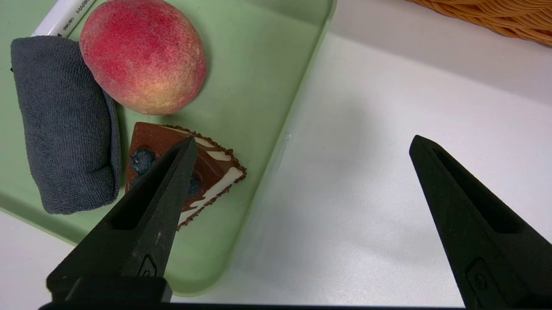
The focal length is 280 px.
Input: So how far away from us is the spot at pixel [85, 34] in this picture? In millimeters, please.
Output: 155 millimeters
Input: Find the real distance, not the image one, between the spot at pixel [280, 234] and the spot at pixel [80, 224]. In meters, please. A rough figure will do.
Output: 0.16 meters
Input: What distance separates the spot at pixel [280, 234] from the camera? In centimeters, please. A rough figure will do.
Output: 21 centimeters
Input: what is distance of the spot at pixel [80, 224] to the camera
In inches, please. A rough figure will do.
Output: 9 inches
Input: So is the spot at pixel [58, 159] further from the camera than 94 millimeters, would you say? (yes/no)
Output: Yes
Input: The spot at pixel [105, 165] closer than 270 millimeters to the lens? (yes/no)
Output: Yes
